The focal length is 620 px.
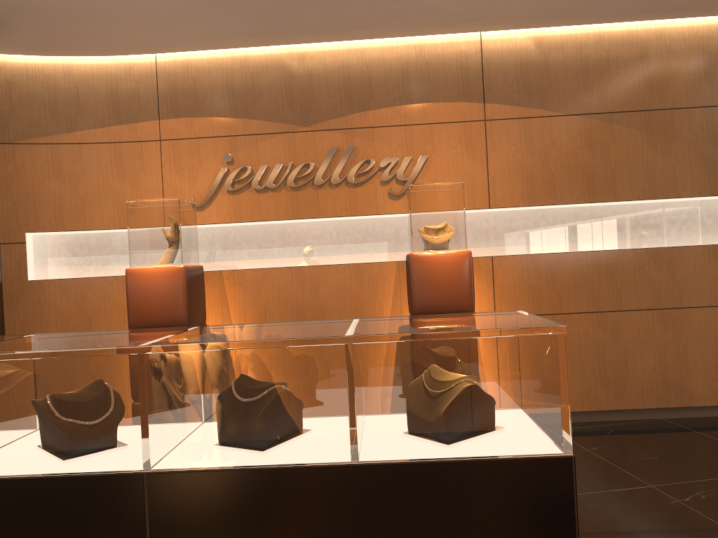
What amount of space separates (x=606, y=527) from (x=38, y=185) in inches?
194

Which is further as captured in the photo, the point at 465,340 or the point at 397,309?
the point at 397,309

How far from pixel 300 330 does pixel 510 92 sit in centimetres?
391

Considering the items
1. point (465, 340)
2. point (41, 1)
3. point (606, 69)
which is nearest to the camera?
point (465, 340)

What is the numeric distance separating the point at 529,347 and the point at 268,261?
3.77 m

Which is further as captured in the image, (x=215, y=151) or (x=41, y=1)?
(x=215, y=151)

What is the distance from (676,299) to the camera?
204 inches

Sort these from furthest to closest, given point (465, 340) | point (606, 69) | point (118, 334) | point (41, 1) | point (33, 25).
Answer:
point (606, 69)
point (33, 25)
point (41, 1)
point (118, 334)
point (465, 340)

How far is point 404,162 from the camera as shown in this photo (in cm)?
524

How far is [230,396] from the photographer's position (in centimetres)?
183

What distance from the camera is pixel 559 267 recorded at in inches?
206

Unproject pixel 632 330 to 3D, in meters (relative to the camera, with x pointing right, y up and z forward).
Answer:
(2.29, -0.51, 5.21)

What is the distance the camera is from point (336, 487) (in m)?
1.81

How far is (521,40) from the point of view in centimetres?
523

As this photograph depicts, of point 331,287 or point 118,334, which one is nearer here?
point 118,334

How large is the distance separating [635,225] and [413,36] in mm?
2437

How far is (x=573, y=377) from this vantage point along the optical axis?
17.2ft

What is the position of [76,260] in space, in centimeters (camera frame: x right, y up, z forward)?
(-242, 7, 531)

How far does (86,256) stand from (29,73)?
160cm

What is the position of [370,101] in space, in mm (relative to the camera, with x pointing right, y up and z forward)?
(98, 1428, 5287)

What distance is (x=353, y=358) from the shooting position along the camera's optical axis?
1811 millimetres

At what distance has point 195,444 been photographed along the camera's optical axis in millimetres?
1832

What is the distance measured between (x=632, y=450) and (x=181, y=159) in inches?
167
